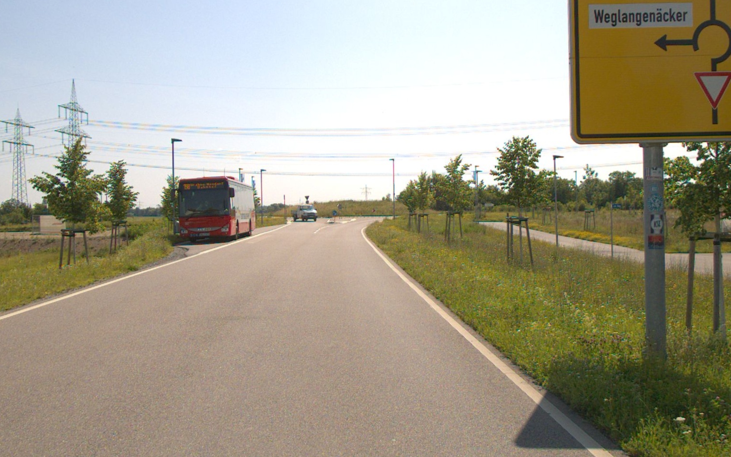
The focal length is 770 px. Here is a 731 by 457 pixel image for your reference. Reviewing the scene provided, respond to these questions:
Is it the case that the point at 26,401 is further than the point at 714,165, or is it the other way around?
the point at 714,165

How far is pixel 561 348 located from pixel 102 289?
31.6 ft

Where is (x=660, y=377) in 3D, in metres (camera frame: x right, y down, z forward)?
(2.48, 1.19, 6.54)

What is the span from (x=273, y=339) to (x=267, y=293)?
4.85m

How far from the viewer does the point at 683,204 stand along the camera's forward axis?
10.6m

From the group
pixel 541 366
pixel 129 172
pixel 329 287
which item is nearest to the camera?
pixel 541 366

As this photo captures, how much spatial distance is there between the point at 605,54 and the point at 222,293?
26.1 ft

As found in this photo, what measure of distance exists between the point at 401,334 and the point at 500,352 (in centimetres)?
148

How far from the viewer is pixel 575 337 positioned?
7805mm

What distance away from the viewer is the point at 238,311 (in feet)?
37.9

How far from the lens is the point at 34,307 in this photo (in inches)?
465

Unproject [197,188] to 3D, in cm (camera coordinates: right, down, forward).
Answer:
(-810, -182, 3685)

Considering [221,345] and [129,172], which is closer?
[221,345]

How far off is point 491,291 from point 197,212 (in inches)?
1014

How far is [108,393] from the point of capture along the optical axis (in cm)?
634

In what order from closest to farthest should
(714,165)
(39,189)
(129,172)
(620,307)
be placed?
1. (714,165)
2. (620,307)
3. (39,189)
4. (129,172)

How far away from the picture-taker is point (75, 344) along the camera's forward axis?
8.55m

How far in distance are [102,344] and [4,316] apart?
10.0 ft

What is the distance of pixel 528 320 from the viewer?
362 inches

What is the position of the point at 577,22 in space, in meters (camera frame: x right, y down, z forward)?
(2.39, -2.22, 8.68)

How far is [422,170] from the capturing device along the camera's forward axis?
2028 inches

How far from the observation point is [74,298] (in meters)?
13.0

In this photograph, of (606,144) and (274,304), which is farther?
(274,304)
